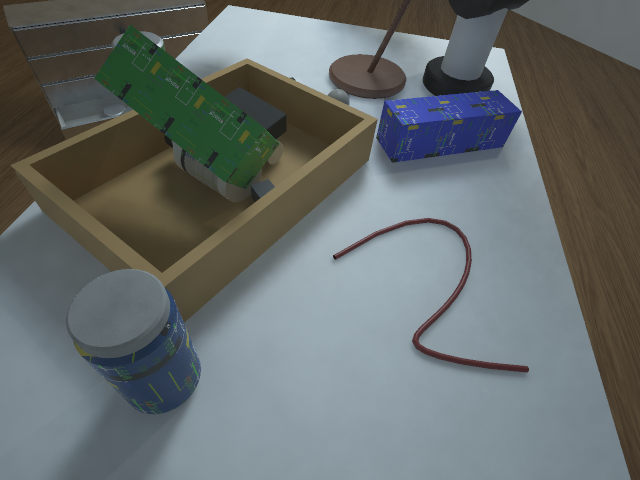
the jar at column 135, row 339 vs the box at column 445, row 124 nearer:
The jar.
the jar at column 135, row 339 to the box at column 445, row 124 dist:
51.3 cm.
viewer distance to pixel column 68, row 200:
40.2 cm.
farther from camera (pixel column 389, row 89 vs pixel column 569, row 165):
Pixel column 569, row 165.
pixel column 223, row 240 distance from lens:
38.4 cm.
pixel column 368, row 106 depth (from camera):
71.0 cm.
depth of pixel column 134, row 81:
40.4 cm.
